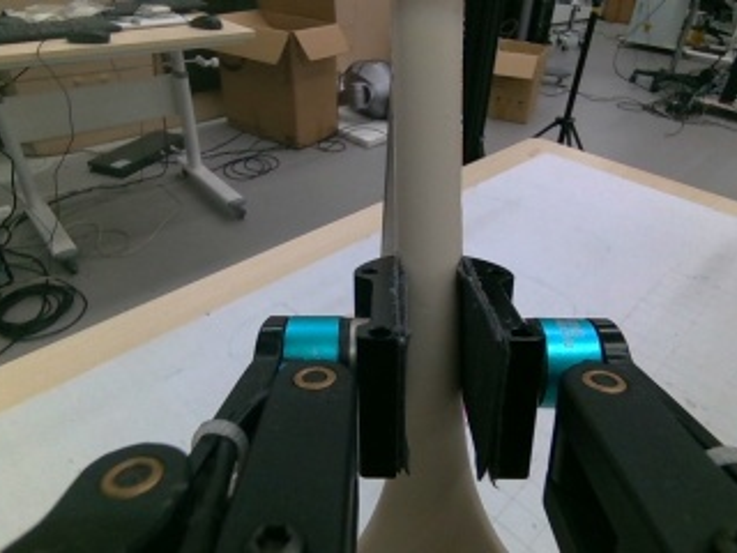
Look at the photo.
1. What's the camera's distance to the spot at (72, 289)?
149.6 centimetres
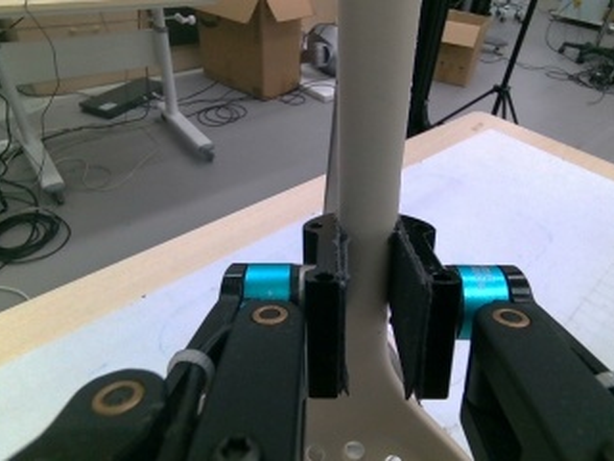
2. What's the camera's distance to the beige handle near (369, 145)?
8.4 centimetres
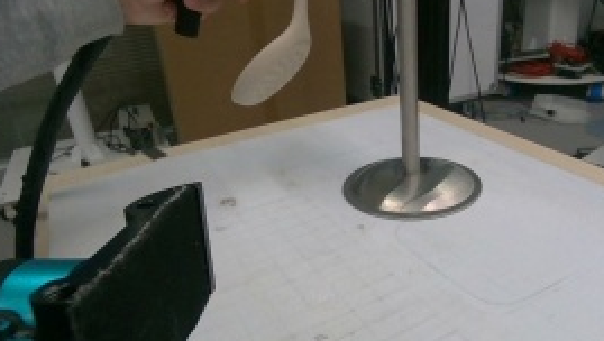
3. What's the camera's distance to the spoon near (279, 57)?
52.1 centimetres
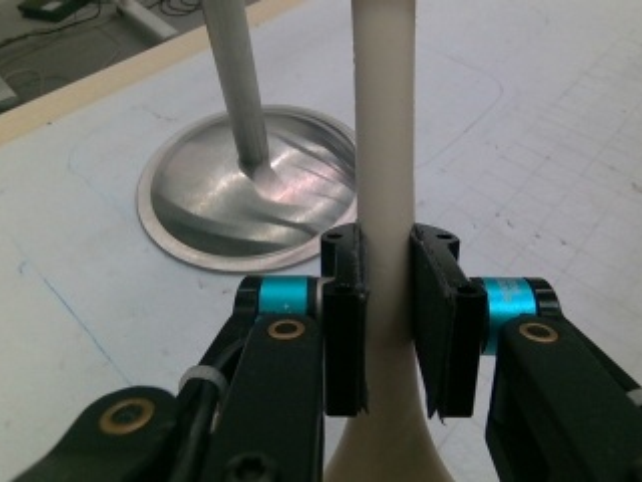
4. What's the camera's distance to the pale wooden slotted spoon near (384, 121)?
9.1 centimetres
